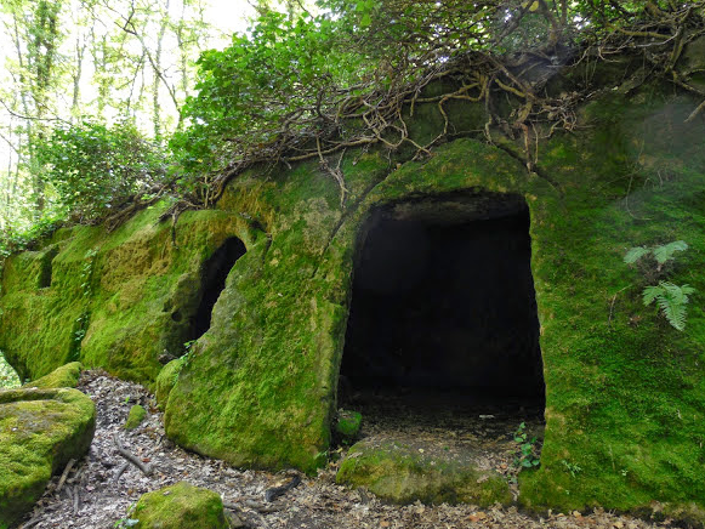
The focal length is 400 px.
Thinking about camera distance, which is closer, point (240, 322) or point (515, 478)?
point (515, 478)

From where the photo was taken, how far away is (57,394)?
4.84 metres

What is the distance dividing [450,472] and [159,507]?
255 centimetres

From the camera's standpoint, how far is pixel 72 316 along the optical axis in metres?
8.43

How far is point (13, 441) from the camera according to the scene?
12.6 feet

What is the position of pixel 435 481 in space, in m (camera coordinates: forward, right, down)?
(3.77, 0.77, 2.03)

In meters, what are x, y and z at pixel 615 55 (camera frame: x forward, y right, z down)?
(4.64, 3.05, -2.43)

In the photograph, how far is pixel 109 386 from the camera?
651 cm

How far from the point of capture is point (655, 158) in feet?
13.4

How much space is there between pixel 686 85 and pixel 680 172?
94 cm

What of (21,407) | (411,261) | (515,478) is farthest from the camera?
(411,261)

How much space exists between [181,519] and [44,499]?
1.76 meters

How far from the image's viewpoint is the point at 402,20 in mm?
4869

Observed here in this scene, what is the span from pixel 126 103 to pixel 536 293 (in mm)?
14256

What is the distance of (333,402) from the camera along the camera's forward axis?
4751 millimetres

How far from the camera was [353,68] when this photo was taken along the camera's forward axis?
19.4 ft

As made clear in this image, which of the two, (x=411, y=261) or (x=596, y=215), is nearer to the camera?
(x=596, y=215)

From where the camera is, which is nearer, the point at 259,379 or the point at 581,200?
the point at 581,200

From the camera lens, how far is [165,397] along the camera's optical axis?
579 cm

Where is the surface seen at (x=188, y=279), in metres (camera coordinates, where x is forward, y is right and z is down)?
(6.92, -2.89, 0.26)

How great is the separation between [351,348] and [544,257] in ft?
18.4

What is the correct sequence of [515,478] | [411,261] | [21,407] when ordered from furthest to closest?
[411,261] > [21,407] > [515,478]

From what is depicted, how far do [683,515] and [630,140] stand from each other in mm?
3423
